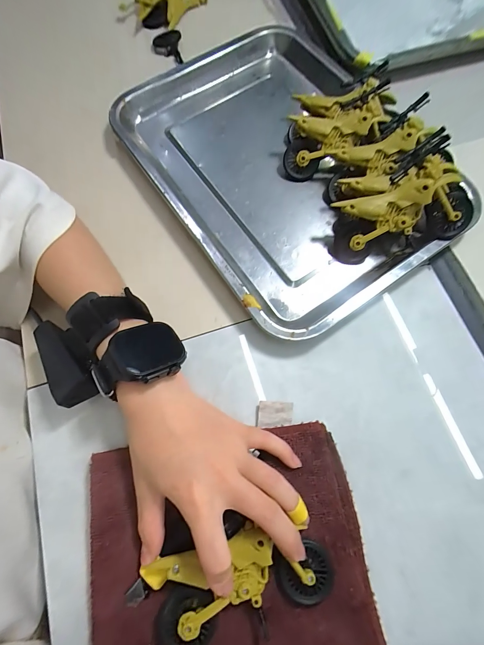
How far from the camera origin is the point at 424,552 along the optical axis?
21.5 cm

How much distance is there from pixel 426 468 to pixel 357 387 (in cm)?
8.3

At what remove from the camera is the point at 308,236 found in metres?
0.293

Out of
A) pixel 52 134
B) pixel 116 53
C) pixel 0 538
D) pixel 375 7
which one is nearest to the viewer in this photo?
pixel 0 538

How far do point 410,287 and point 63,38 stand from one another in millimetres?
751

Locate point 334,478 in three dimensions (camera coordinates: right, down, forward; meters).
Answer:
(0.072, 0.121, 0.220)

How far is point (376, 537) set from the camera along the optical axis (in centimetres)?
21.9

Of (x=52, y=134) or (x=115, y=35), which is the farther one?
(x=52, y=134)

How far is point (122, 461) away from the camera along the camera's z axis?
0.223 m

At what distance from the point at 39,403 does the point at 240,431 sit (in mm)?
181

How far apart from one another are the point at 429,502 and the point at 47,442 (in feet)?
1.037

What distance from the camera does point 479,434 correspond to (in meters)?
0.242

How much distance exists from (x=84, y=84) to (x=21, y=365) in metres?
0.687

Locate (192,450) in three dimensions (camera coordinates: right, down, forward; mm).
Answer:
(-34, 88, 196)

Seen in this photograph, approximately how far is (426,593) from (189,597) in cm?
17.2

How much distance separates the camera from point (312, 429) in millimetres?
228

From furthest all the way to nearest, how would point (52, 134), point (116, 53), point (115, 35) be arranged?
point (52, 134) > point (116, 53) > point (115, 35)

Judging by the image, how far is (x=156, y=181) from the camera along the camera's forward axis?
0.960ft

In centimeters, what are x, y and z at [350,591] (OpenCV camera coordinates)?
(7.5, 18.7, 19.7)

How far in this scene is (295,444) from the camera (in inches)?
9.02

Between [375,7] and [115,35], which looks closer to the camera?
[375,7]

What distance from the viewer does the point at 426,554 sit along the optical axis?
0.215 metres

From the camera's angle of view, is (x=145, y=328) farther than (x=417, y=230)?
No
